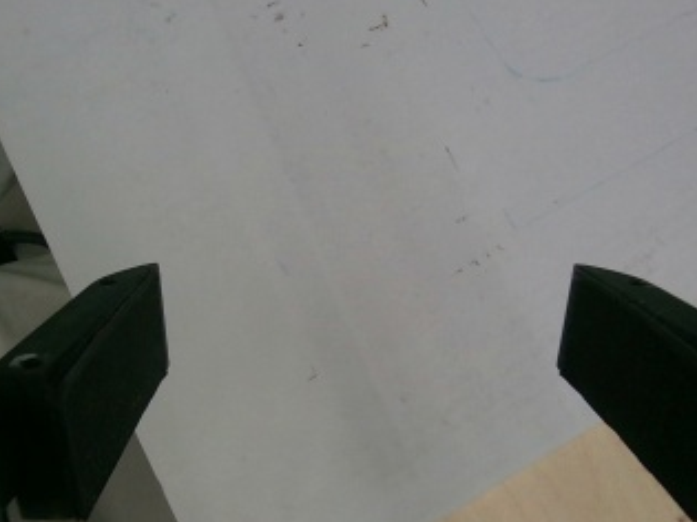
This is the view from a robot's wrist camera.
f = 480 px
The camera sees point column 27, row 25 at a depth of 27.9 centimeters.
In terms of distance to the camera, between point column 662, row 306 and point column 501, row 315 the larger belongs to point column 501, row 315.
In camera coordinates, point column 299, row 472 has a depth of 26.3 centimeters.
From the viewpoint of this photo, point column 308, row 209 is 28.6 centimeters away.
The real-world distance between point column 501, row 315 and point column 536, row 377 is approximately 4.1 centimeters.
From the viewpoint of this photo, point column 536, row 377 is 29.0 centimeters away.
